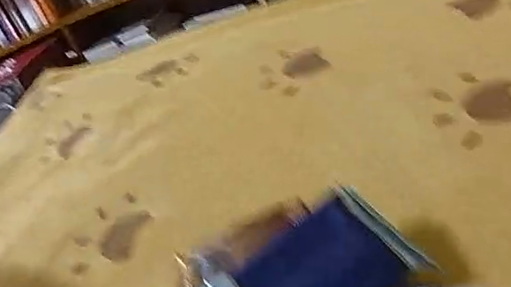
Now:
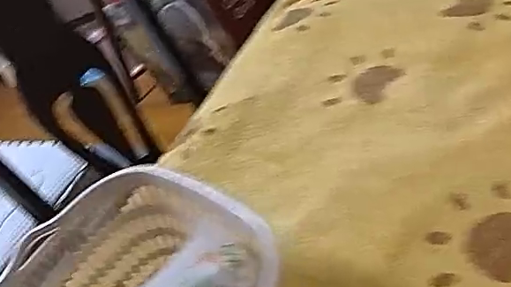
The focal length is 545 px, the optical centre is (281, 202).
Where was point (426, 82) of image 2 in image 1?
[105, 134]
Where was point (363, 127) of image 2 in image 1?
[56, 174]
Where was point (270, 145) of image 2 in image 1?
out of view
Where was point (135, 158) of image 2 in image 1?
out of view
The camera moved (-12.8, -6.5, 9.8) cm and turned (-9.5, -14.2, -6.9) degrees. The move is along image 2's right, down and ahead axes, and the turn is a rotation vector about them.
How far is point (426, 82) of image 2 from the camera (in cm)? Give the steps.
Match in image 1: (105, 134)
Lens distortion: too large to triangulate
Depth ≈ 36.6 cm
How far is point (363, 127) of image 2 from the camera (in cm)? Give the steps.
Match in image 1: (56, 174)
Lens distortion: too large to triangulate
Depth ≈ 36.4 cm
